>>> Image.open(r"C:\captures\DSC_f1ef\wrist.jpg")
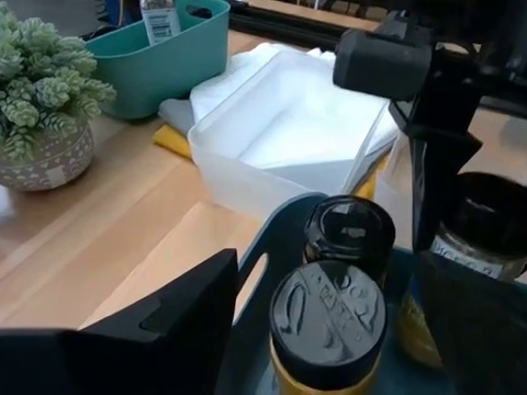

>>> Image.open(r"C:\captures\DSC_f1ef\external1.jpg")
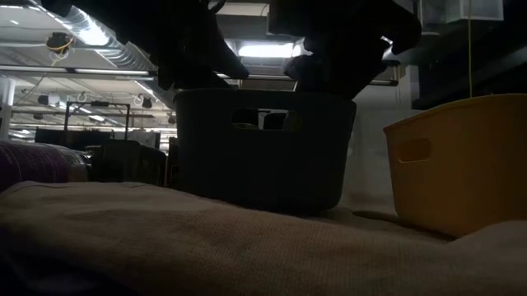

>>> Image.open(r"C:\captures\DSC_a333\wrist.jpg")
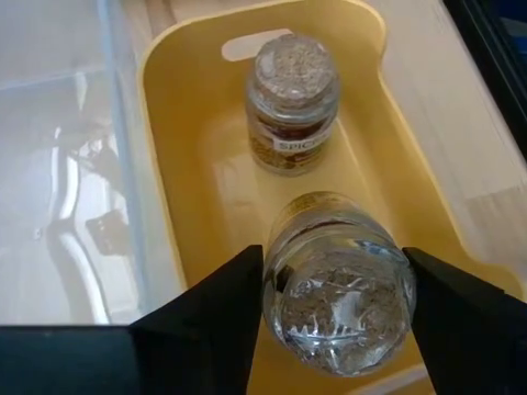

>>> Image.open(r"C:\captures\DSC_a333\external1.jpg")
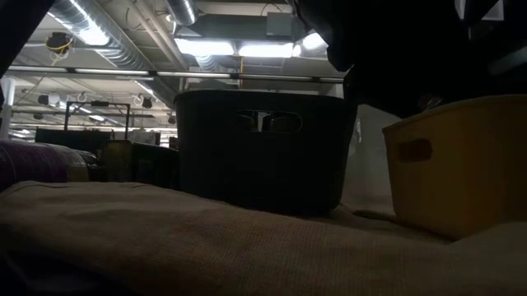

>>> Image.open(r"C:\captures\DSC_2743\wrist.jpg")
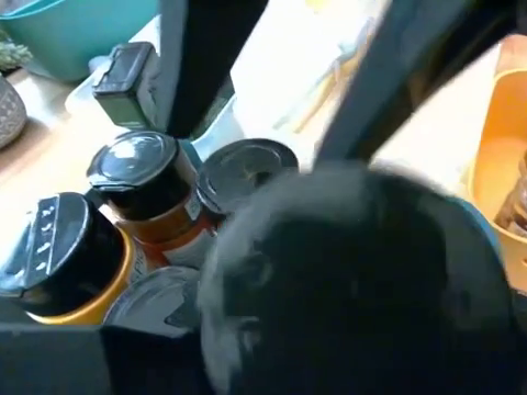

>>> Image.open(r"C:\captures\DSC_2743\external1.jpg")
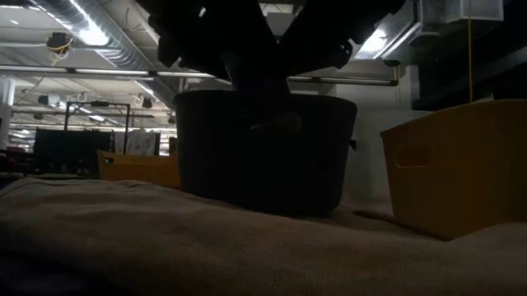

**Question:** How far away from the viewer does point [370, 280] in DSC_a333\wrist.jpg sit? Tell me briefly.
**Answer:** That's 0.079 meters.

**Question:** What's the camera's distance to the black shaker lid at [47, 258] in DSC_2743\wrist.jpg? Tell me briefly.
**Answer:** Its depth is about 0.130 meters.

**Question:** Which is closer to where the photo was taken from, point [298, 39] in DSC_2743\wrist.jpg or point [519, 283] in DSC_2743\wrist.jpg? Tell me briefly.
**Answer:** Point [519, 283] in DSC_2743\wrist.jpg is closer to the camera.

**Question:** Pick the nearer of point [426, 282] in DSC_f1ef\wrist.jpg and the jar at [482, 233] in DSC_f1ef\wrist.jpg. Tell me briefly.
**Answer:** Pretty sure it's point [426, 282] in DSC_f1ef\wrist.jpg.

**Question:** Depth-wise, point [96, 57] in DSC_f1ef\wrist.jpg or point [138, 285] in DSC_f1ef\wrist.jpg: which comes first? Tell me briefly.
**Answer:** Point [138, 285] in DSC_f1ef\wrist.jpg is in front.

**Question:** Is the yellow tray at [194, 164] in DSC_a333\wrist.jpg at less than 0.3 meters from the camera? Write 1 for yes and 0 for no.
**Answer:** 1

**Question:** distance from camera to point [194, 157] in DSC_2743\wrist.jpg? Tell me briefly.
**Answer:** The camera is 0.225 meters from point [194, 157] in DSC_2743\wrist.jpg.

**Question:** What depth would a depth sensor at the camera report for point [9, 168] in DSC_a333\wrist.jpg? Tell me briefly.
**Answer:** Roughly 0.188 meters.

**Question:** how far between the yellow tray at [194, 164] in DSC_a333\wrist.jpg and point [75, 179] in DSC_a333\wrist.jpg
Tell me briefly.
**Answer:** ~0.063 meters

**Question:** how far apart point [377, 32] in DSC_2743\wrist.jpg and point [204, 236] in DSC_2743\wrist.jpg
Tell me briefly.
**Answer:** That's roughly 0.138 meters.

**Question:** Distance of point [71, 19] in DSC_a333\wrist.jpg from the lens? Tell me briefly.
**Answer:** It's about 0.218 meters away.

